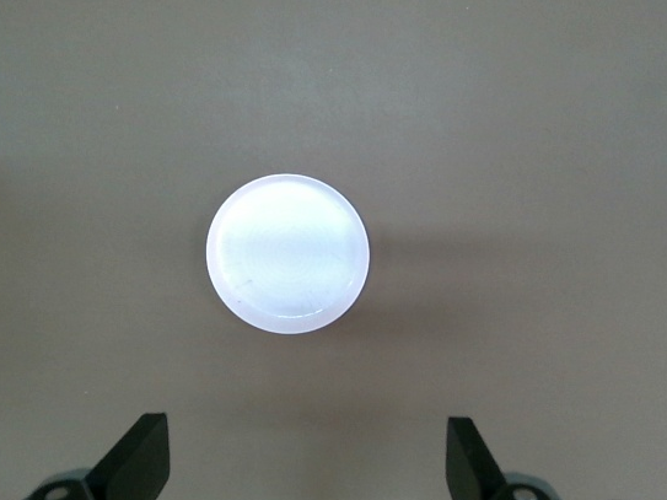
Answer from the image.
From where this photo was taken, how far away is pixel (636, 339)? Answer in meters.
around 0.569 m
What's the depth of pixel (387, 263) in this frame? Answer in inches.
around 22.0 in
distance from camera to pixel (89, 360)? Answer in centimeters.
around 58.9 cm
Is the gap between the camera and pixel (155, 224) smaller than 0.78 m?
yes
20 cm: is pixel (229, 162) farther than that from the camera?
yes
